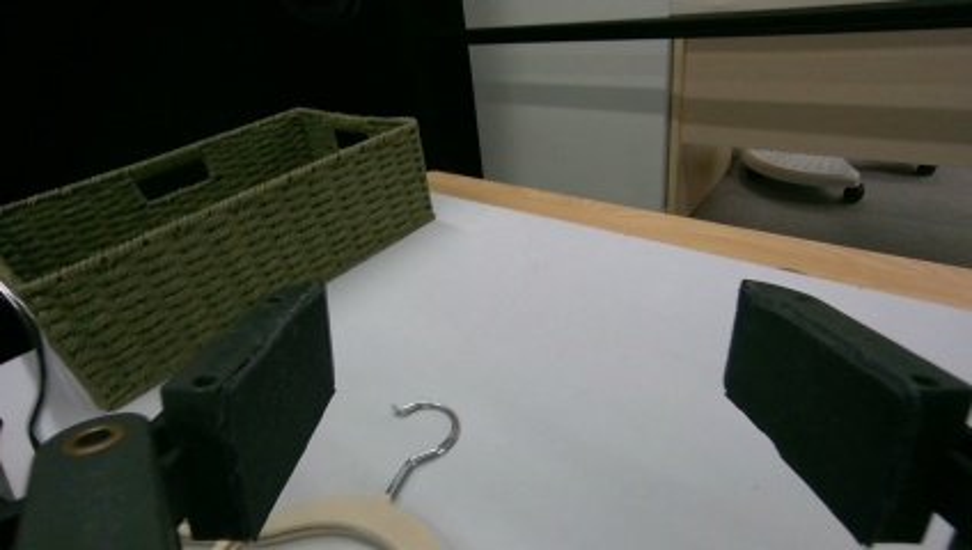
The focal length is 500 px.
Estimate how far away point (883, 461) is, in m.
0.067
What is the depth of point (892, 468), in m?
0.066
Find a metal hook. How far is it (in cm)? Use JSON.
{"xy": [406, 409], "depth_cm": 35.1}
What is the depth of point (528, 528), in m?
0.267
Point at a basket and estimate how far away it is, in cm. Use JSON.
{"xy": [147, 250], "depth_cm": 38.5}
